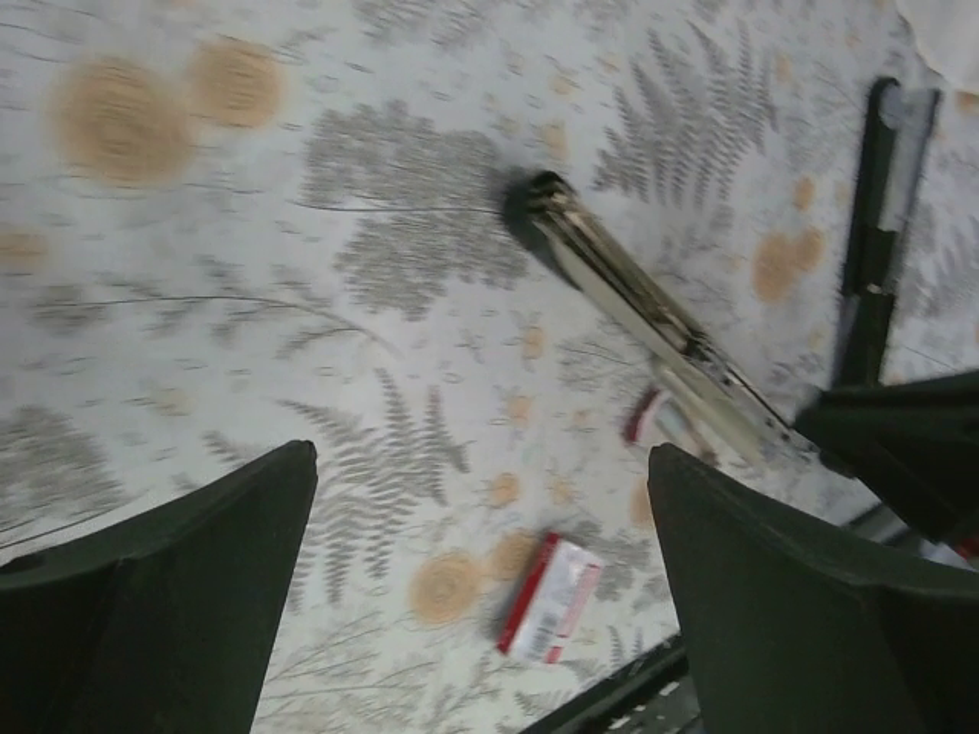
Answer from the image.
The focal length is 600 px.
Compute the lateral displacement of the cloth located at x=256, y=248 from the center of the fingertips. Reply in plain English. Best guess: 9 centimetres to the left.
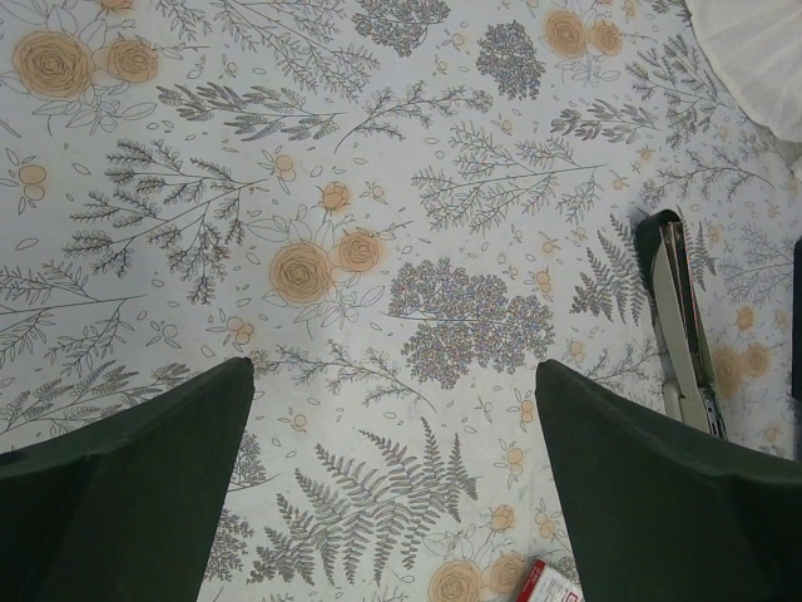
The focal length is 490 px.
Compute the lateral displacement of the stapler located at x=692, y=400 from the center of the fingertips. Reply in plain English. Best guess: 23 centimetres to the right.
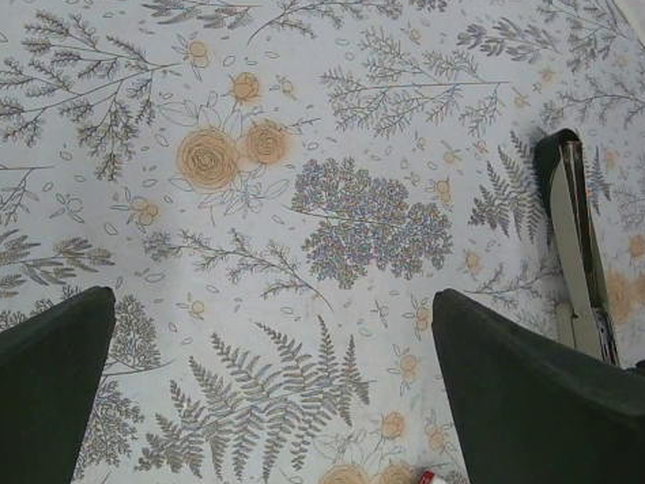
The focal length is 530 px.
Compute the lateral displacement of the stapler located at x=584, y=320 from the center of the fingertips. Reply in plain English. Best guess: 24 centimetres to the right.
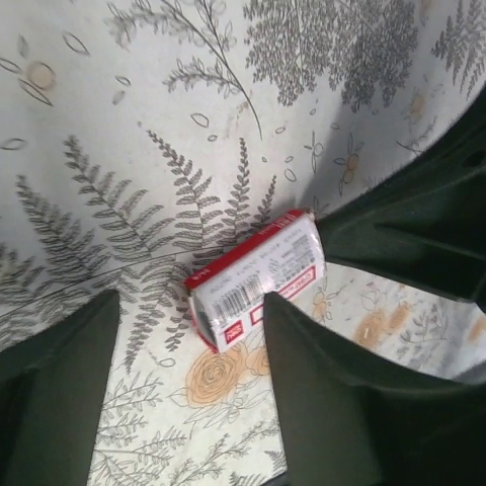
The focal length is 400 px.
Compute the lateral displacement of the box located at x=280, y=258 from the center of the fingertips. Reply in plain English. Best guess: 4 centimetres to the right.
